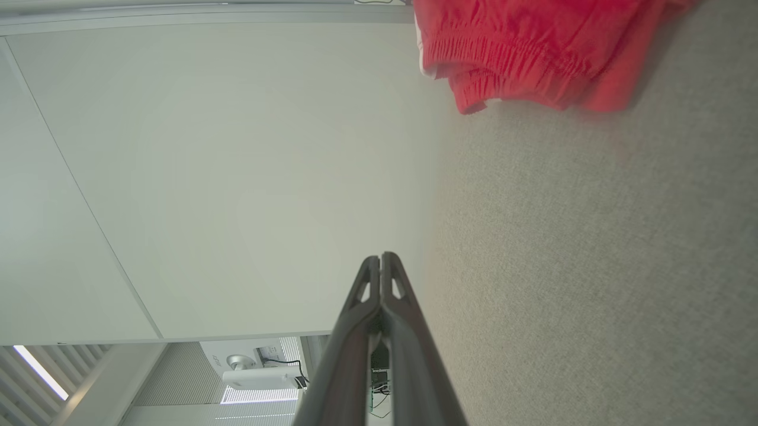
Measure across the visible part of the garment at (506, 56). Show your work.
Actual span ≈ 12.0 cm
Opposite edges: (421, 56), (644, 56)
Apparent span = 644 - 421 = 223 px
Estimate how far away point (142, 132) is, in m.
0.693
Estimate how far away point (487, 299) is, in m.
0.272
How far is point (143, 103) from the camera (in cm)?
66.0
